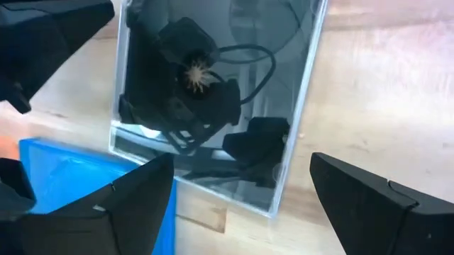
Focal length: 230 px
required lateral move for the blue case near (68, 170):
Left
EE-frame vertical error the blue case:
5 cm down
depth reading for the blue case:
20 cm
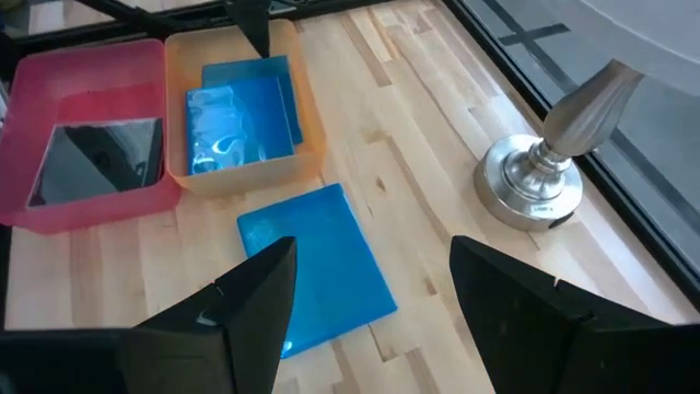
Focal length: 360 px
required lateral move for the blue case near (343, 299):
Left
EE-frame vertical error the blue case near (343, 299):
19 cm down
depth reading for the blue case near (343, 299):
39 cm
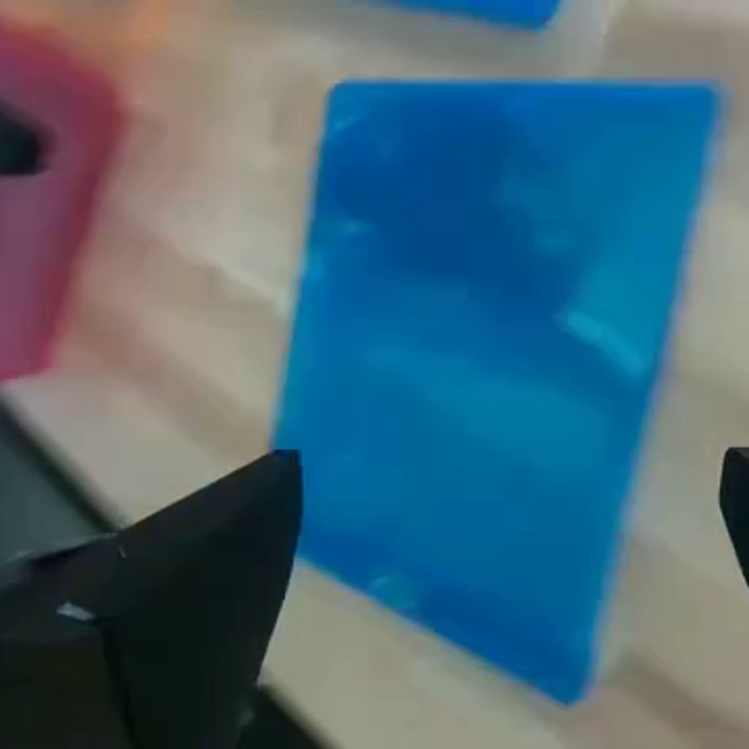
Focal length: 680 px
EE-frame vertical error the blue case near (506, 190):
4 cm up
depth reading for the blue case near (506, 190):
20 cm
